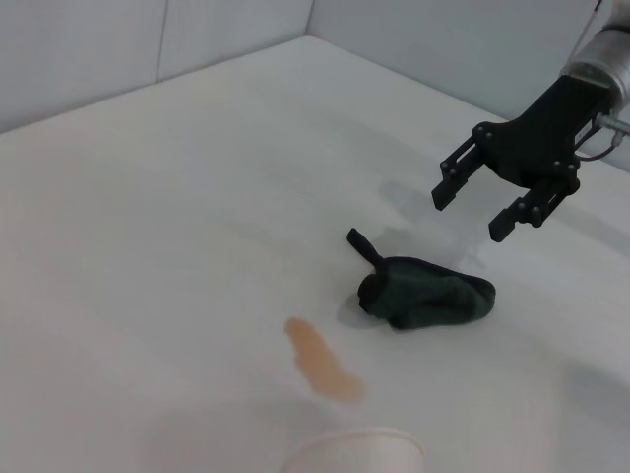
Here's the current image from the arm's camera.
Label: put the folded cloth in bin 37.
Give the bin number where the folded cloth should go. Bin 37
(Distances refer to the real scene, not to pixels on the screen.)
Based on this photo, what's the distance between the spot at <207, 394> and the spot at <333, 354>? About 9.7 cm.
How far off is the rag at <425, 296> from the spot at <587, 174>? About 51.0 cm.
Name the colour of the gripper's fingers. Black
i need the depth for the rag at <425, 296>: About 44.7 cm.
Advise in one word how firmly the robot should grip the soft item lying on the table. Gently
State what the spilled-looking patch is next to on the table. The patch is next to a bunched dark green cloth.
